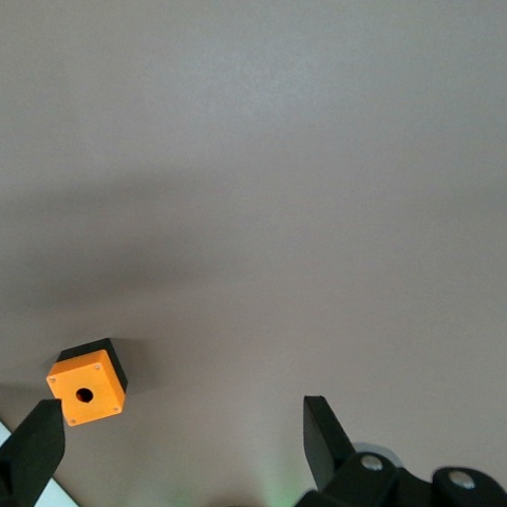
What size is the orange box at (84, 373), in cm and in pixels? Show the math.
Real size ≈ 9.6 cm
Edge pixels: (76, 346), (98, 418)
Size in the image = √((98 - 76)² + (418 - 346)²) = 75 px
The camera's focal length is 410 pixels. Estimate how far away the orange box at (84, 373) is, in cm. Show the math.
Depth = focal length × real size / size in the image = 410 × 9.6 / 75 = 52.5 cm
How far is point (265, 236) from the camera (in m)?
0.52
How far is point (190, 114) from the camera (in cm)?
47.3
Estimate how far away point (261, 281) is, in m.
0.54
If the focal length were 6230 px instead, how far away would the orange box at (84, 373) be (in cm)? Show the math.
Depth = focal length × real size / size in the image = 6230 × 9.6 / 75 = 797.4 cm
